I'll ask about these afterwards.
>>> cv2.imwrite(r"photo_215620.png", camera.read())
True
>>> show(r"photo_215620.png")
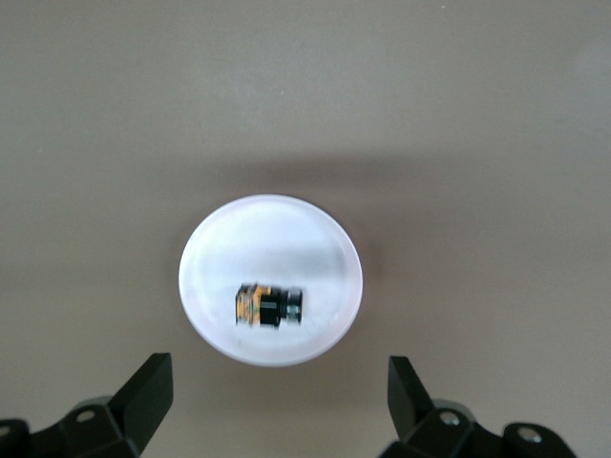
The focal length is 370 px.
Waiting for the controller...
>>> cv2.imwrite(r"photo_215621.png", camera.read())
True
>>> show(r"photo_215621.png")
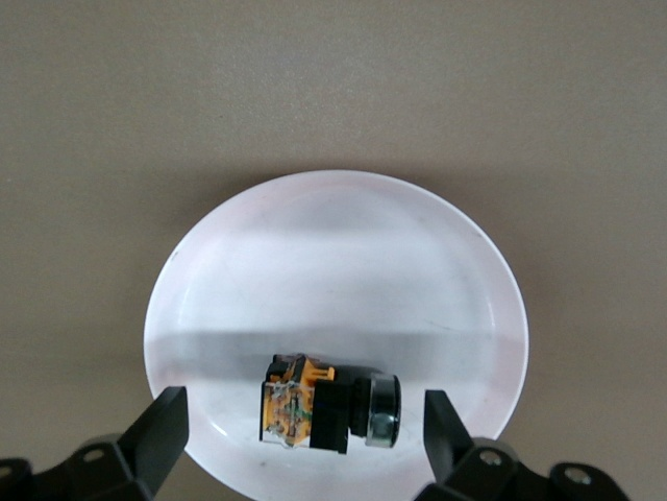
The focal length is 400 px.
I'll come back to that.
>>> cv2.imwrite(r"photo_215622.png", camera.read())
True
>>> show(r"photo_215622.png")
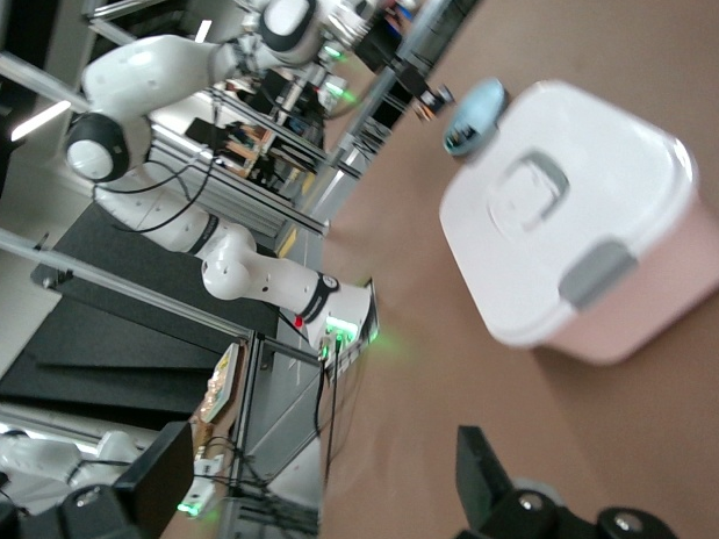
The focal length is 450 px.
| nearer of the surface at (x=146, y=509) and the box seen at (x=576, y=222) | the surface at (x=146, y=509) |
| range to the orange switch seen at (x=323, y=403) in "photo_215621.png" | 7 inches |
